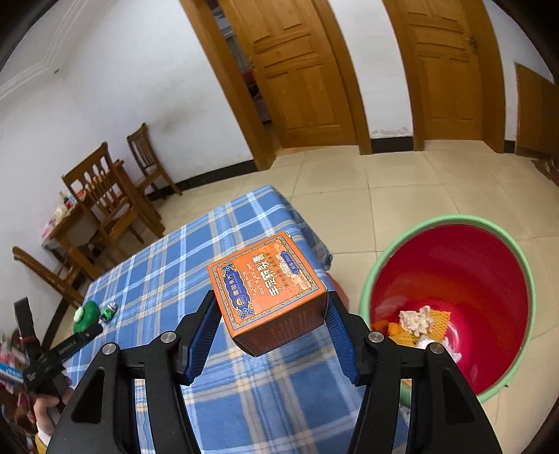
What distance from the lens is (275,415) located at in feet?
0.45

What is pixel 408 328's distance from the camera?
0.34m

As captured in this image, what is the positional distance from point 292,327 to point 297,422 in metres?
0.11

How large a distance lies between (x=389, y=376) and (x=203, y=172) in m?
2.24

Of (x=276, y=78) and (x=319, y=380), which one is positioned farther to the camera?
(x=276, y=78)

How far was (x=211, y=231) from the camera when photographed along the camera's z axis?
371 millimetres

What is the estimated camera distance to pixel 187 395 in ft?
0.56

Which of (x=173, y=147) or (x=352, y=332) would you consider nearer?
(x=352, y=332)

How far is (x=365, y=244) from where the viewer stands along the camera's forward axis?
91.9 cm

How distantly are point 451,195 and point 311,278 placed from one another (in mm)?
1296

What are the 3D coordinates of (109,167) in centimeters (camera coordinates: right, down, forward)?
(-112.2, -48.3, 108.6)

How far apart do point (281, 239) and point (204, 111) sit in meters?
1.87

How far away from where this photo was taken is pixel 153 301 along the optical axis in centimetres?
29.4

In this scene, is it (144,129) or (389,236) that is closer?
(389,236)

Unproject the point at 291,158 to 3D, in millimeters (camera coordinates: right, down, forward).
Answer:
(146, -726, 1850)

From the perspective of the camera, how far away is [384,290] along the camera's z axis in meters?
0.28

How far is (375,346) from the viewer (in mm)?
66

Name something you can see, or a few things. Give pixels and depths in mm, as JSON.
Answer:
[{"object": "wooden doors", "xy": [290, 70], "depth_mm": 1391}, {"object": "orange box", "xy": [267, 292], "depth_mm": 97}, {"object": "table", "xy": [168, 265], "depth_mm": 346}, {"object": "red bin", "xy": [451, 276], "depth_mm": 281}]
